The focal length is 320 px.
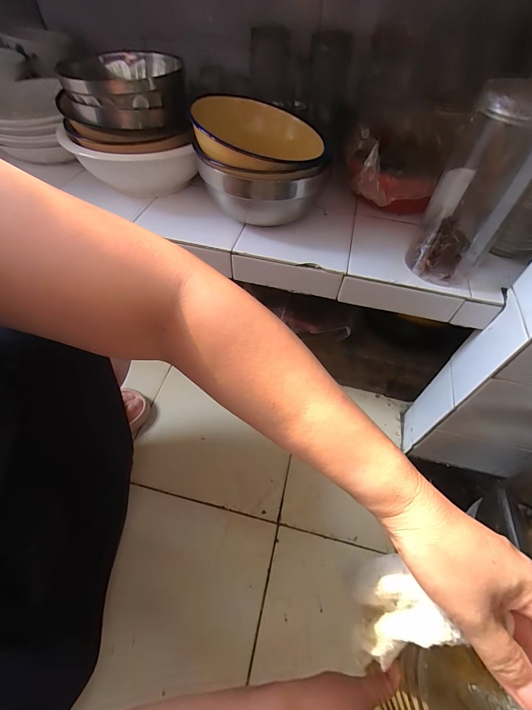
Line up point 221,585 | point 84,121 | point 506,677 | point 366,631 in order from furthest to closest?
point 221,585 > point 84,121 > point 366,631 > point 506,677

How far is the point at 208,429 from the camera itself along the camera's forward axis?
628 mm

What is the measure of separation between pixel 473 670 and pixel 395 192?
482 mm

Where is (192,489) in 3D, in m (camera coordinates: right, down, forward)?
(-0.131, 0.241, 0.566)

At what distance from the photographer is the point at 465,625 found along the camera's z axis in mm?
175

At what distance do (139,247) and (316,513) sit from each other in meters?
0.516

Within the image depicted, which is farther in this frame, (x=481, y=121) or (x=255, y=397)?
(x=481, y=121)

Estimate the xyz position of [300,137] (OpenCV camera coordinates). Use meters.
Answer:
(0.047, -0.296, 0.432)

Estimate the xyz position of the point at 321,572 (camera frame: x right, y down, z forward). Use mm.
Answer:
(86, 339, 493)

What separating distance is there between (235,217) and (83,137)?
0.723 feet

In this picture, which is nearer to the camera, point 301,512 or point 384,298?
point 384,298

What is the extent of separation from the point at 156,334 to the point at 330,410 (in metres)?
0.128

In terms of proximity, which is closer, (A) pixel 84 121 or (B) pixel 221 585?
(A) pixel 84 121

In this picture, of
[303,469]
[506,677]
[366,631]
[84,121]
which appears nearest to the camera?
[506,677]

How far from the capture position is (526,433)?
454 millimetres

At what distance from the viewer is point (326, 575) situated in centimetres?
49.0

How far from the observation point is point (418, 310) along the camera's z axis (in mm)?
416

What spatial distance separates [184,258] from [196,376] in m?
0.082

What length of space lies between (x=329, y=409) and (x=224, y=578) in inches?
17.55

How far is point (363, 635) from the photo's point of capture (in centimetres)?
27.1

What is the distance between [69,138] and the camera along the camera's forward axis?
16.66 inches

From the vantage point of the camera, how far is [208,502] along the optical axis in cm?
55.5

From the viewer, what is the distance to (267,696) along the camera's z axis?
290 millimetres
